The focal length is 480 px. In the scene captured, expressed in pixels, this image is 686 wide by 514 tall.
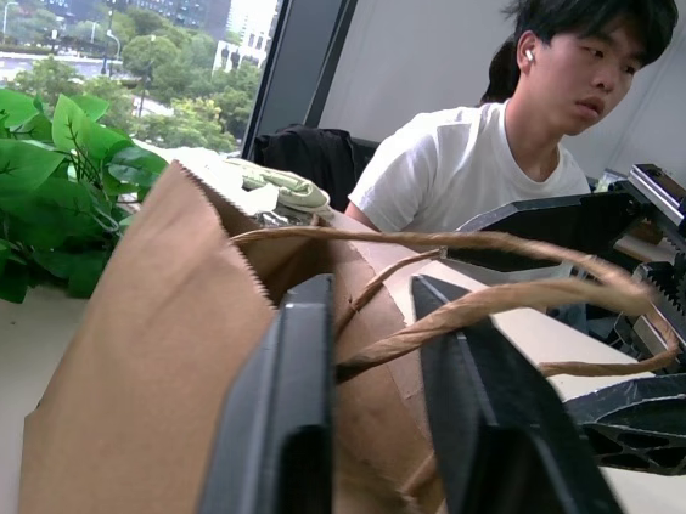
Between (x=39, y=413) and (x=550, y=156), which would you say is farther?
(x=550, y=156)

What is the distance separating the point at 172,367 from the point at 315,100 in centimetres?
99.3

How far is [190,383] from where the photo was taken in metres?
0.115

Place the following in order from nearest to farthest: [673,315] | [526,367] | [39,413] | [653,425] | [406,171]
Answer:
[526,367] → [653,425] → [673,315] → [39,413] → [406,171]

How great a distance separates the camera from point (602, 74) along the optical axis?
0.725 meters

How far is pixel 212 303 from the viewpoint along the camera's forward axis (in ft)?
0.394

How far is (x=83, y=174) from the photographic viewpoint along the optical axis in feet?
1.207

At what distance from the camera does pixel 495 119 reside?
0.860 m

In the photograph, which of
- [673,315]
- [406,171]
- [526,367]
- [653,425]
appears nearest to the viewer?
[526,367]

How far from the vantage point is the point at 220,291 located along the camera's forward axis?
4.73 inches

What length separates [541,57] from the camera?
0.769 meters

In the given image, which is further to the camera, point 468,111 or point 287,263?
point 468,111

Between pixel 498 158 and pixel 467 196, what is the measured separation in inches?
3.39

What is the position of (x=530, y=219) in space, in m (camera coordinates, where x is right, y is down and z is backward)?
(0.068, -0.014, -0.173)

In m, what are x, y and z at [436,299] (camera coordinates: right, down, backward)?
(0.016, 0.007, -0.082)

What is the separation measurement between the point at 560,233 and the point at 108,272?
17.7 cm

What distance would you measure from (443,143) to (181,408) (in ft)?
2.623

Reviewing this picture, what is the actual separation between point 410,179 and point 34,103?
59.3 cm

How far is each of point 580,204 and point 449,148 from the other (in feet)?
2.299

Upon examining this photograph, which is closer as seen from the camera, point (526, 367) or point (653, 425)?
point (526, 367)

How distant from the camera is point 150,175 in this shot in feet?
1.278

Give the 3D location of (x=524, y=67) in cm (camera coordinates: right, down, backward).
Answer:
(30.6, -32.0, -80.8)

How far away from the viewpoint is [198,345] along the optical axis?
0.385 ft
